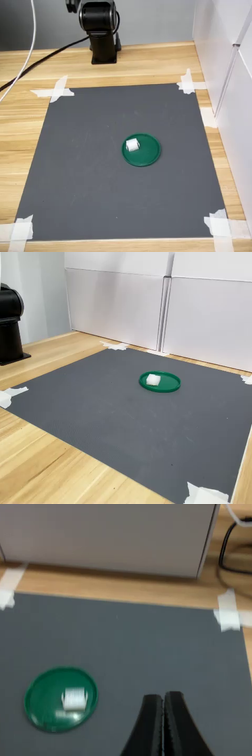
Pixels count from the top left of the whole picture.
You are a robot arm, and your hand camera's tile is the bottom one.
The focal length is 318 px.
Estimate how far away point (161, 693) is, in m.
0.413
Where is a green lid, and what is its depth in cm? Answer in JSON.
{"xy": [61, 699], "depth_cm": 39.6}
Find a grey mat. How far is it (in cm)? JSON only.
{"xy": [153, 646], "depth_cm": 45.9}
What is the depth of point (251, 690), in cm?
42.4
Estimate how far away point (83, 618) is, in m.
0.485
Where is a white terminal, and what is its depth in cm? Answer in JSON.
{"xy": [73, 698], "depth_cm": 39.4}
